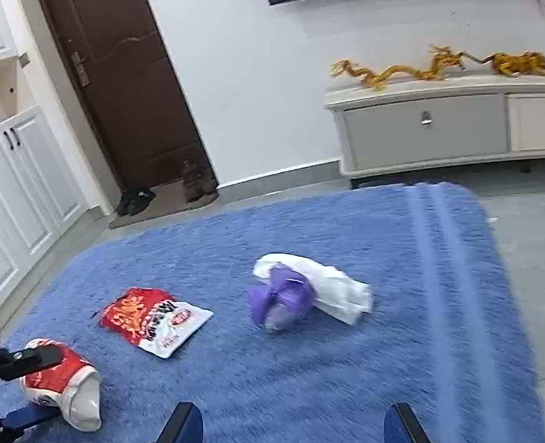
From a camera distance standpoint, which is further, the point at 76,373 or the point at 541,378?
the point at 541,378

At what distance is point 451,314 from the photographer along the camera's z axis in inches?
9.35

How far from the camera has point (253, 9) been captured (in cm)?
140.0

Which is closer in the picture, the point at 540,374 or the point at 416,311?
the point at 416,311

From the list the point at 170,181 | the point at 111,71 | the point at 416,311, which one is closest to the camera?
the point at 416,311

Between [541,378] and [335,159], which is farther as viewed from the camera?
[335,159]

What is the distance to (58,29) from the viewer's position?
2075 millimetres

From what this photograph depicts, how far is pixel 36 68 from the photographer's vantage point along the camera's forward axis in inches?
78.45

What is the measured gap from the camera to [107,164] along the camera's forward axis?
8.211 ft

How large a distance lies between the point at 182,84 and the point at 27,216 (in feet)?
3.851

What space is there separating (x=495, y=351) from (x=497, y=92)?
49.53 inches

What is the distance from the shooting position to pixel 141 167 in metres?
2.508

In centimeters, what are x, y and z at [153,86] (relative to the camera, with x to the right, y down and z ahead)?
(-72.1, -85.9, 221.4)

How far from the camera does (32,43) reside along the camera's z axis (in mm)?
1910

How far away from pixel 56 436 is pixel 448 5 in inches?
66.23

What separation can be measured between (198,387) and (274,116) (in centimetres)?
149.0

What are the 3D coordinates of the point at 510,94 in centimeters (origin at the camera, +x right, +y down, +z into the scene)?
(80.5, -49.9, 112.5)

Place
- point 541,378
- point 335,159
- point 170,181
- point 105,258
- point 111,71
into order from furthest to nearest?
point 170,181, point 111,71, point 335,159, point 541,378, point 105,258

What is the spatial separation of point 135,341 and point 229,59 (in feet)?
4.748

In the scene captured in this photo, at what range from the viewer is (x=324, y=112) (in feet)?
5.173

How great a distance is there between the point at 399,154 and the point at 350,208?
1003mm

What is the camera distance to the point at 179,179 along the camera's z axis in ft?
8.128

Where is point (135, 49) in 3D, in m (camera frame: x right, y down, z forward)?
(-0.828, -1.099, 2.111)
